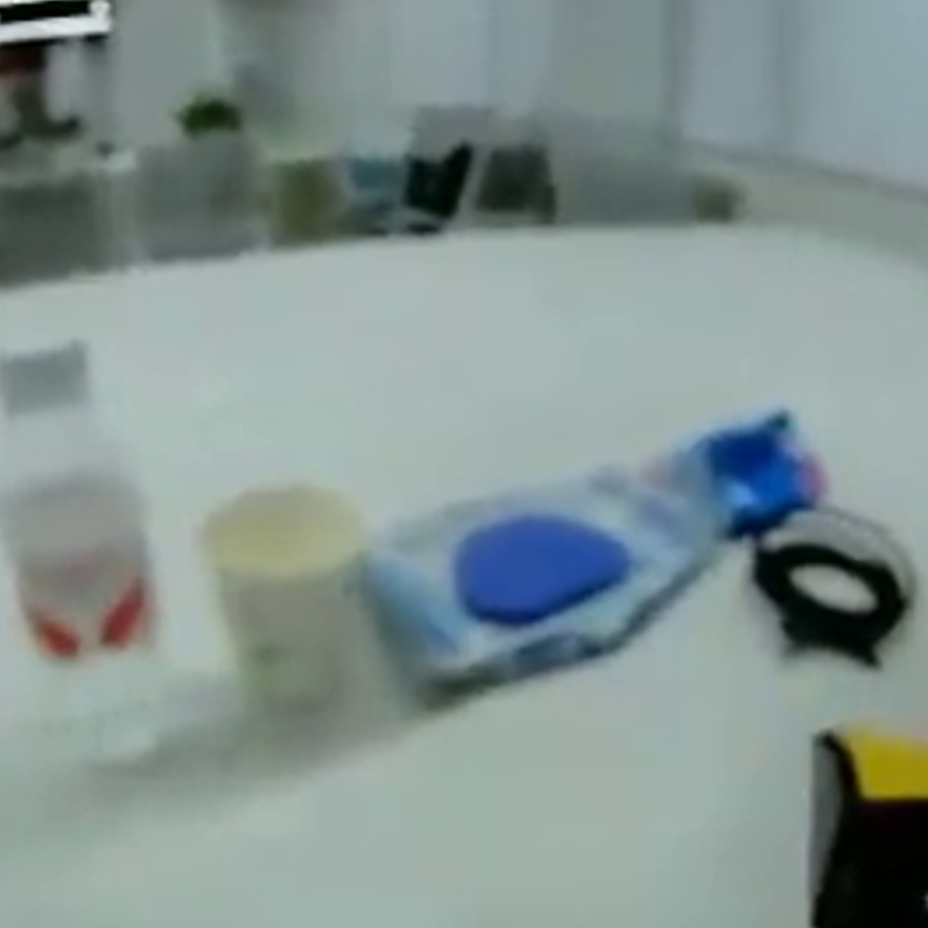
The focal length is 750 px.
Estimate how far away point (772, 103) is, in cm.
226.4
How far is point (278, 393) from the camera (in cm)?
65.9
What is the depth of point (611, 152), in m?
1.688
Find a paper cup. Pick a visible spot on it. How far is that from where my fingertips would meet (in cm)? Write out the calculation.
Where the fingertips would meet: at (359, 723), depth ≈ 12.4 cm
Paper cup: at (285, 551), depth ≈ 29.9 cm
Forward = object depth - fingertip depth = 29.9 - 12.4 = 17.5 cm
Right of the fingertips ≈ -3.3 cm
Down from the fingertips ≈ -0.4 cm
Distance = √(forward² + right² + down²) = √(17.5² + (-3.3)² + (-0.4)²) = 17.8 cm
